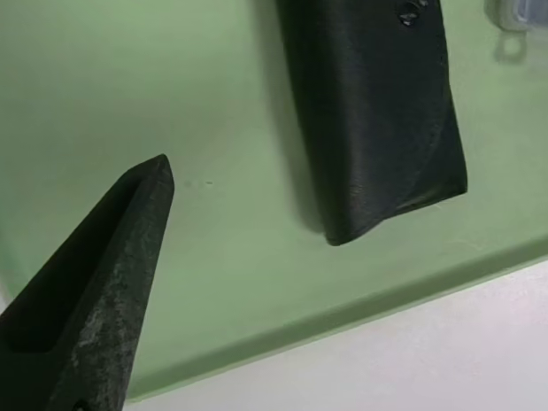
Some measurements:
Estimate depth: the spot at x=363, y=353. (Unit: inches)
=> 11 inches
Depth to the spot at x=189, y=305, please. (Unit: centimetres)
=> 28 centimetres
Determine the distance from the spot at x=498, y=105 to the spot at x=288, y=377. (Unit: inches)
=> 7 inches
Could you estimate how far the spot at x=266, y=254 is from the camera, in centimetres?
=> 27 centimetres
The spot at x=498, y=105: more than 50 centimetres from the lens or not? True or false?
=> false
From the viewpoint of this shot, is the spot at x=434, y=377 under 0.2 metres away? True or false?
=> false
